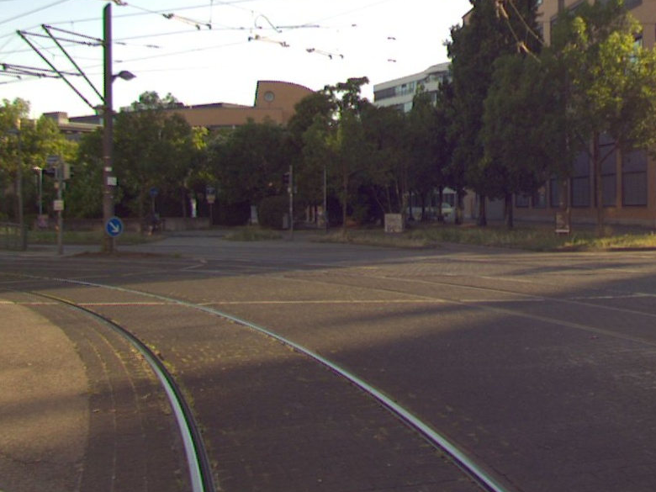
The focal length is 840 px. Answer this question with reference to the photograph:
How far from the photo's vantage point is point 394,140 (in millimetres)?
46978

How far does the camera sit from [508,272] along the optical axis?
17.1 m

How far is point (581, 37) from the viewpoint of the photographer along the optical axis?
29.1 meters

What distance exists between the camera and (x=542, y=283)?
48.3ft

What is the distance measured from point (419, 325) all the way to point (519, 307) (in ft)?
7.39

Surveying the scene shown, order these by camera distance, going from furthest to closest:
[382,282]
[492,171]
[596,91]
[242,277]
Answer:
[492,171]
[596,91]
[242,277]
[382,282]

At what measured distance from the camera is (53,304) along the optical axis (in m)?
13.7

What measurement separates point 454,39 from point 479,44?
6.33 m

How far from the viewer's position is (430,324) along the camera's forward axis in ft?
32.3

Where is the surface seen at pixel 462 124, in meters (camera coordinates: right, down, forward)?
(6.98, -6.10, 42.45)

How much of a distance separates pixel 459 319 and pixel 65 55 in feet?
71.3

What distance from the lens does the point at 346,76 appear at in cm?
5559

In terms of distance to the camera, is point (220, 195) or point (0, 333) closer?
point (0, 333)

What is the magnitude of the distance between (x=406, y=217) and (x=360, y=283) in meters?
33.9

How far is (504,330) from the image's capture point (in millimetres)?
9449

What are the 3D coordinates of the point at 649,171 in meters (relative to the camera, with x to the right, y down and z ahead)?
(16.59, -3.73, 41.24)

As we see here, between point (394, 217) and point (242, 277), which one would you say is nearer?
point (242, 277)

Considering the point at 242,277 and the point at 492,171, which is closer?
the point at 242,277

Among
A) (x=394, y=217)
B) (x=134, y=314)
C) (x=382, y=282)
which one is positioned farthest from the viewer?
(x=394, y=217)

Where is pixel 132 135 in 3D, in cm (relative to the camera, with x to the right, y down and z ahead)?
(-1046, -597, 4825)

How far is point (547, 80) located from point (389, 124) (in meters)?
18.3

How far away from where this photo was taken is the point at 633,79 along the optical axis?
28571 millimetres

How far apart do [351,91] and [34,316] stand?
4484 cm
